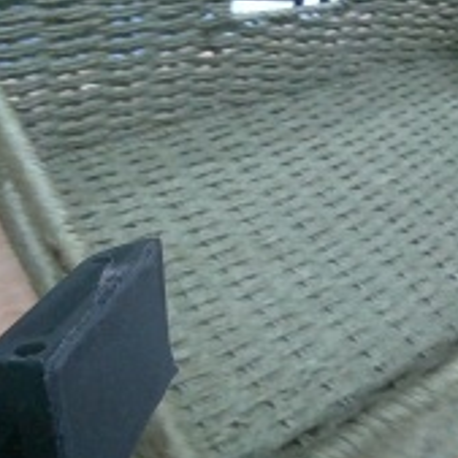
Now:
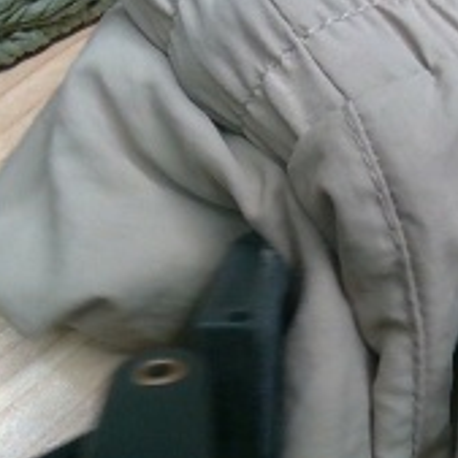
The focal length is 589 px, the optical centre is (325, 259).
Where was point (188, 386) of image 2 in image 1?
on the gripper
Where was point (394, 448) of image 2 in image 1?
out of view
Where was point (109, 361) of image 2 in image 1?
out of view
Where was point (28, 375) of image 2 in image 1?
out of view
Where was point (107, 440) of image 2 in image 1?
on the gripper
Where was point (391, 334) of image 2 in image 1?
out of view
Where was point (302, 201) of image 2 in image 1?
out of view
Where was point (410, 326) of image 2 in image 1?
out of view
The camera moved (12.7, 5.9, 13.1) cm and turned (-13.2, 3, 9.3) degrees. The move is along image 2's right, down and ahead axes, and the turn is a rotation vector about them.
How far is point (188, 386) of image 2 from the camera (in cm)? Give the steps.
Same point in image 1: it moves with the camera, so can't triangulate
Depth by eye ~ 6.6 cm
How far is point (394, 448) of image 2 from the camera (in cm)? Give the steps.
Same point in image 1: out of view, so can't triangulate
Depth by eye ~ 8.1 cm
